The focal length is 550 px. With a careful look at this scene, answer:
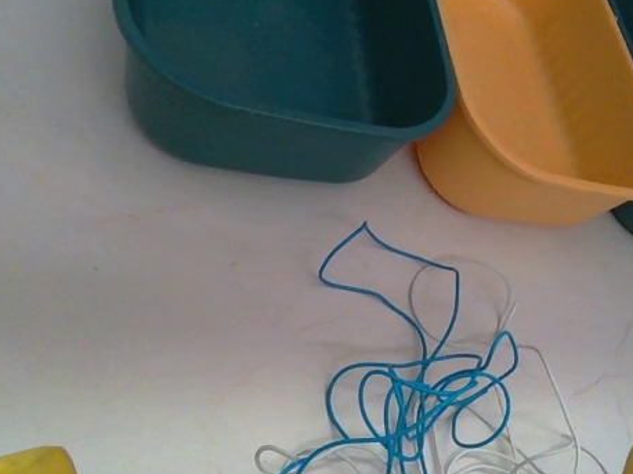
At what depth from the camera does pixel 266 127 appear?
0.236 meters

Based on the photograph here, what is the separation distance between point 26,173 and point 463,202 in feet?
0.744

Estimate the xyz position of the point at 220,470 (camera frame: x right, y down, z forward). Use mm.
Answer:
(-39, 95, 216)

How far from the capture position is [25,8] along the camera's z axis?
0.280 meters

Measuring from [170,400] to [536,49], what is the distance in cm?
38.8

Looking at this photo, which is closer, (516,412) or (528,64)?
(516,412)

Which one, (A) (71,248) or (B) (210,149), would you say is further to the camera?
(B) (210,149)

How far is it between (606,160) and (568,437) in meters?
0.193

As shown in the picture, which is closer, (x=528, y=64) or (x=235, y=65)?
(x=235, y=65)

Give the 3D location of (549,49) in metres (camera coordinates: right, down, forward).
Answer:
(0.184, -0.148, 0.430)

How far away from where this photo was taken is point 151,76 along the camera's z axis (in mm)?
221

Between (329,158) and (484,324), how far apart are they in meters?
0.130

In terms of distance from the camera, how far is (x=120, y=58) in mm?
288

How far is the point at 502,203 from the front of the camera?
1.024ft

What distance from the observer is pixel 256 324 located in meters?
0.251

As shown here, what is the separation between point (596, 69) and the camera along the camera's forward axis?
1.277ft

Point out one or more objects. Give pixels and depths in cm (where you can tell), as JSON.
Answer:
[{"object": "blue cable", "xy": [401, 411]}, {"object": "orange bin", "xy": [546, 107], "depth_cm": 41.4}]

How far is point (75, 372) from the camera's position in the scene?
21.3cm
